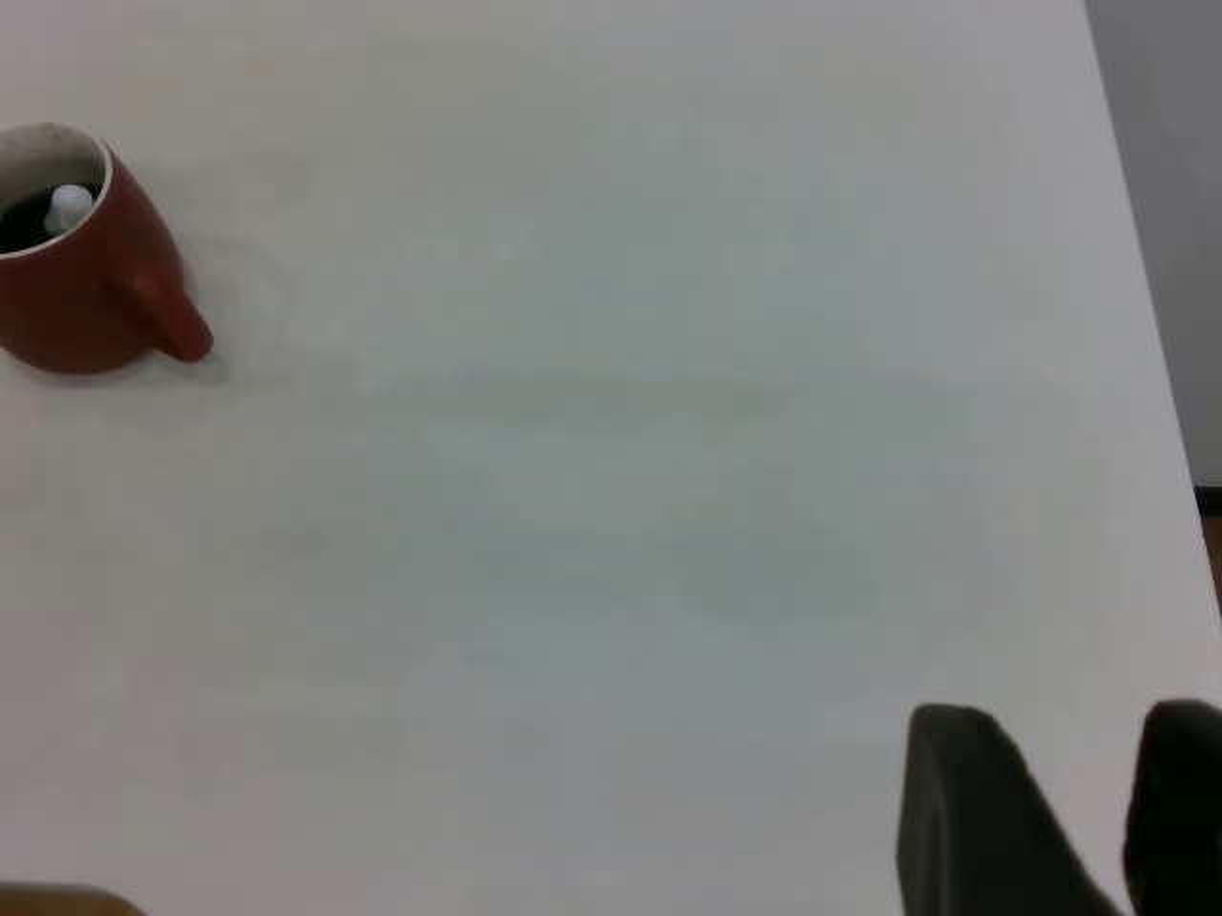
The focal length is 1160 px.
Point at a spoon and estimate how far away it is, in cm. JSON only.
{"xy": [71, 201], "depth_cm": 53.1}
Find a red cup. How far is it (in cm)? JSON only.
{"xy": [83, 287], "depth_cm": 51.3}
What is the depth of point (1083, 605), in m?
0.513
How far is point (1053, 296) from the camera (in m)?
0.595
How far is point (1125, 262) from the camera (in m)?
0.607
